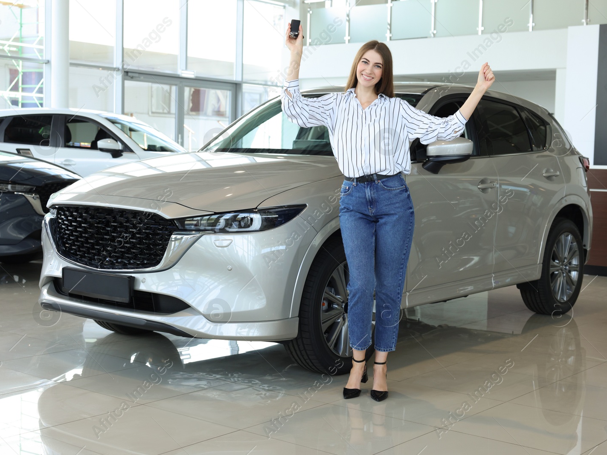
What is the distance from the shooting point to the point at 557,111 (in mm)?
12355

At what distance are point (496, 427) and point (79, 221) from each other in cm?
212

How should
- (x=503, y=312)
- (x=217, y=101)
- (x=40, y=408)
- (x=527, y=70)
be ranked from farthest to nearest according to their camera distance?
(x=217, y=101)
(x=527, y=70)
(x=503, y=312)
(x=40, y=408)

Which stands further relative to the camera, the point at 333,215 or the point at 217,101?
the point at 217,101

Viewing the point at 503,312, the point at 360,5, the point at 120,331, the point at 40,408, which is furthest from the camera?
the point at 360,5

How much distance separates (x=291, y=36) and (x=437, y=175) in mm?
1257

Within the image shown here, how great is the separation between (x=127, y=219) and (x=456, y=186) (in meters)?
1.78

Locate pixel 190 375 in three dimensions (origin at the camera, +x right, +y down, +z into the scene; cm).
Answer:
(-57, 74, 361)

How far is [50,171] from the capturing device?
19.5ft

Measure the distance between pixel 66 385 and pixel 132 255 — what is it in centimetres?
70

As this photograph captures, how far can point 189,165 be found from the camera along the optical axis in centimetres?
362

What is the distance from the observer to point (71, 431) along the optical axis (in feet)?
9.12

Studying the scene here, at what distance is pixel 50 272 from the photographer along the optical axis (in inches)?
142

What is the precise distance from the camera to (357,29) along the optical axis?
15.3m

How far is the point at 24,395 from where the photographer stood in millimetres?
3190

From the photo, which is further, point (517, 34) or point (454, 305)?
point (517, 34)

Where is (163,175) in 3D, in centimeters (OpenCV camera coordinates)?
(-66, -24, 342)

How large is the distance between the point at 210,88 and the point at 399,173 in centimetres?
1544

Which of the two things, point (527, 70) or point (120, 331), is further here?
point (527, 70)

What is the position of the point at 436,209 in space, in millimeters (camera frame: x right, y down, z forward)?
(701, -97, 3803)

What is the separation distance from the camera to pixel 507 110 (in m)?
4.76

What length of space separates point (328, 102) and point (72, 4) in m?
12.8

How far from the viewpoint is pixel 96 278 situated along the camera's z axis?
3364 millimetres
